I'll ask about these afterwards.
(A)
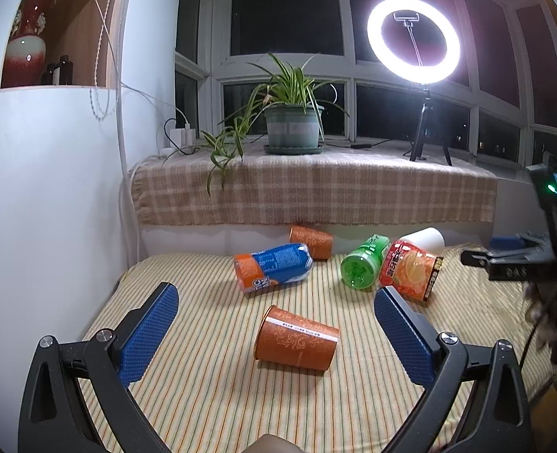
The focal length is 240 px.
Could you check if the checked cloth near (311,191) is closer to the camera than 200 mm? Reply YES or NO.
NO
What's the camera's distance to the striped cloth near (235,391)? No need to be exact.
approx. 214 mm
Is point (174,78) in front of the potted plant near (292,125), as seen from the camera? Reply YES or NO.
NO
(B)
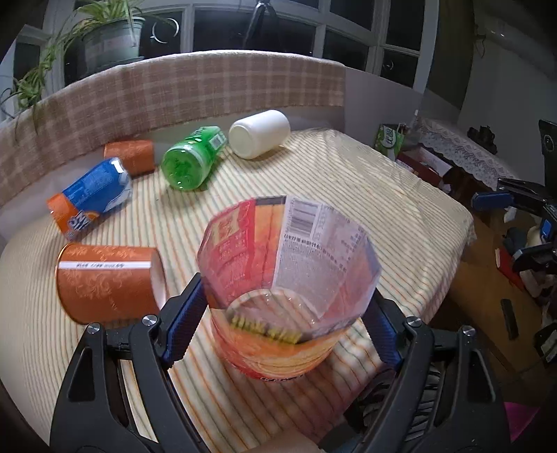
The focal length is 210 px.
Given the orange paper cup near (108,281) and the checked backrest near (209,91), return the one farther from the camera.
the checked backrest
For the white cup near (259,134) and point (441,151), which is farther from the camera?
point (441,151)
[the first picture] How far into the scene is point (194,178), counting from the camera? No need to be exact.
approx. 447 mm
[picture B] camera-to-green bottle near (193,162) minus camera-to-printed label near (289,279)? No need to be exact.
approx. 102 mm
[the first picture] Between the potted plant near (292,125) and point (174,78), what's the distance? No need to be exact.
approx. 464 mm
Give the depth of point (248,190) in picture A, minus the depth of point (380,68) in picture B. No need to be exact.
-977 mm
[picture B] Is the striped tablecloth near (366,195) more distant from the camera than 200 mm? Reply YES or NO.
YES
